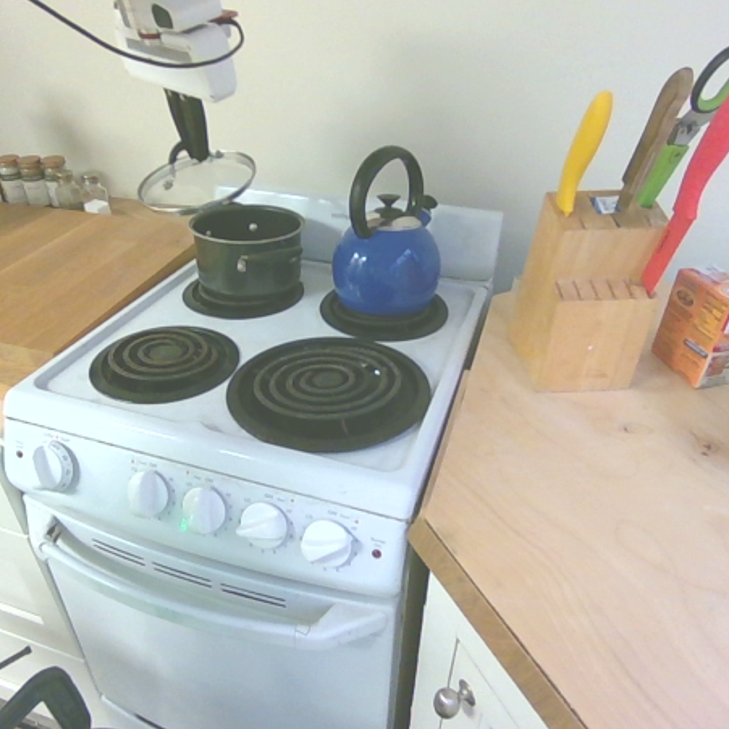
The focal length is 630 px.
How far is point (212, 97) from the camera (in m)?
0.725
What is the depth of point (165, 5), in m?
0.673
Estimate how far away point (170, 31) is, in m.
0.685
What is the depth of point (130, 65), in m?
0.816
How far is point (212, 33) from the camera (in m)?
0.696
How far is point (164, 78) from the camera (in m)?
0.774
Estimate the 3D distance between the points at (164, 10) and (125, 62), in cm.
17.3
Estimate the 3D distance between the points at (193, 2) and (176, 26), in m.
0.034
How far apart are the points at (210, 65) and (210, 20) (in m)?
0.046
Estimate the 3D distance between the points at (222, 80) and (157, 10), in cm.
9.3
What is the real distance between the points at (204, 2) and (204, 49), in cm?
4.6
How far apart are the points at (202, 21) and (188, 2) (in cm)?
2.3
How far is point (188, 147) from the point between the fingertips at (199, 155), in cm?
1.9
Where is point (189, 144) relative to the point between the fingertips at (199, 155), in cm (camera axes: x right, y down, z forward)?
-0.9, -0.8, -2.1
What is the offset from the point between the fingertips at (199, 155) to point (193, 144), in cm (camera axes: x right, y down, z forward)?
-0.3, -0.5, -2.7
